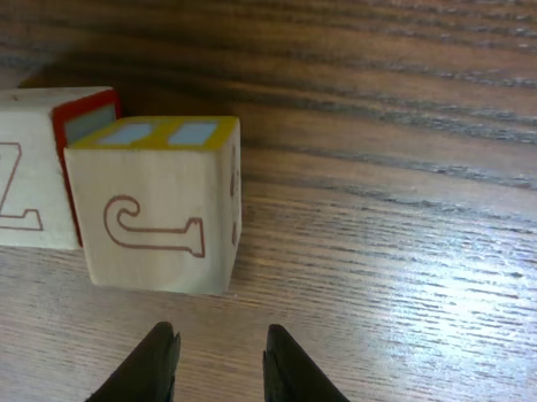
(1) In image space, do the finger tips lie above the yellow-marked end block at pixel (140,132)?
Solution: No
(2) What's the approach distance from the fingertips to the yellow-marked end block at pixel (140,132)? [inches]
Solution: Approximately 0.2 inches
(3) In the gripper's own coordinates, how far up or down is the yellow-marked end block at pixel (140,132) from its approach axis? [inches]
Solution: Up: 2.1 inches
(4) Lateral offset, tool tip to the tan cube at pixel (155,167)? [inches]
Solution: Left: 0.4 inches
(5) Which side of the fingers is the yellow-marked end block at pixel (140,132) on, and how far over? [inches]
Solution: Left: 0.6 inches
